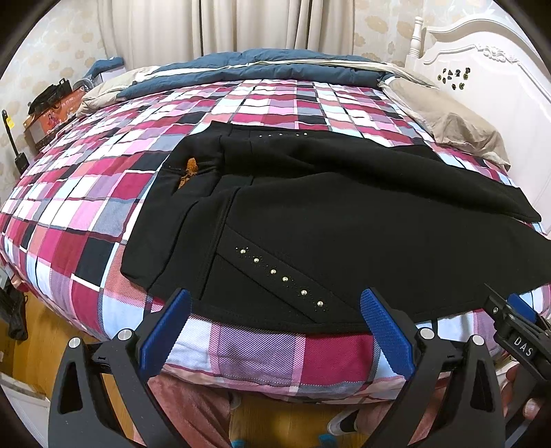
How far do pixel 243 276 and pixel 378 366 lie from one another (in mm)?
137

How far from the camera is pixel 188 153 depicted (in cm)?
24.8

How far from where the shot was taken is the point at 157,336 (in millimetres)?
68

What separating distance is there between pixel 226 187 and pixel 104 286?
0.18 metres

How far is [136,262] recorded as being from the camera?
162 mm

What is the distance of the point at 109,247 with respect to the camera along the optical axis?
18.2 centimetres

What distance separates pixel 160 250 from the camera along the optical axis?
0.561ft

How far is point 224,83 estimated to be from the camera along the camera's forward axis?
25.48 inches

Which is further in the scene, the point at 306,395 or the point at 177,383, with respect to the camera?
the point at 177,383

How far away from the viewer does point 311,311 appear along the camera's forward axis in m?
0.15

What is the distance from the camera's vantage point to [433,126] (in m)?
0.39

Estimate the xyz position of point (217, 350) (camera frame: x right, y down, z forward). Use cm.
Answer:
(-4.5, 9.3, 14.1)

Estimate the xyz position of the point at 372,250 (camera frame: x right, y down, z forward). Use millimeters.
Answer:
(88, 18, 178)

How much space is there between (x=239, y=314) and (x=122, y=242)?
0.504 feet

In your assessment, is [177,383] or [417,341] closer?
[417,341]

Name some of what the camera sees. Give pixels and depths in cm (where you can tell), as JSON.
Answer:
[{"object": "beige pillow", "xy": [447, 120]}, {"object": "blue quilt", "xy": [248, 69], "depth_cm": 64.7}, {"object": "checked bedspread", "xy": [85, 193]}]

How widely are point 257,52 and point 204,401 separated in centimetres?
113.6

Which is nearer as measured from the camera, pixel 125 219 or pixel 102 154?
pixel 125 219
